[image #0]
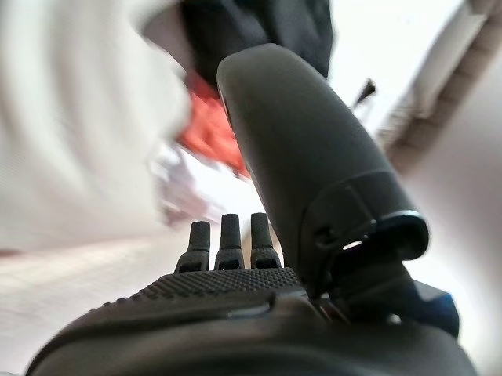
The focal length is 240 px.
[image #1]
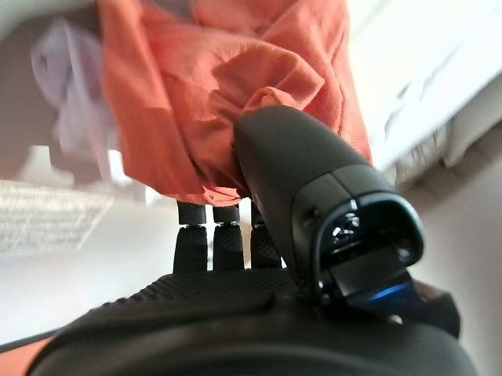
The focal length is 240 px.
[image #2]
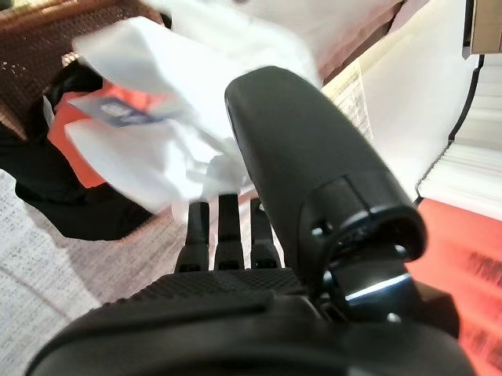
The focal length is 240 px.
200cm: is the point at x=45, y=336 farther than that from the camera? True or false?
false
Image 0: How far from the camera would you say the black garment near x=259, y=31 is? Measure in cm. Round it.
approximately 28cm
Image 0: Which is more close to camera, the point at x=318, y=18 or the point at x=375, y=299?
the point at x=375, y=299
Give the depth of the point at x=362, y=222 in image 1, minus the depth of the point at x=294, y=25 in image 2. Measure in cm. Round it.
-32cm
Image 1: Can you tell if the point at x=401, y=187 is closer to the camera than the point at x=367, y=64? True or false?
false
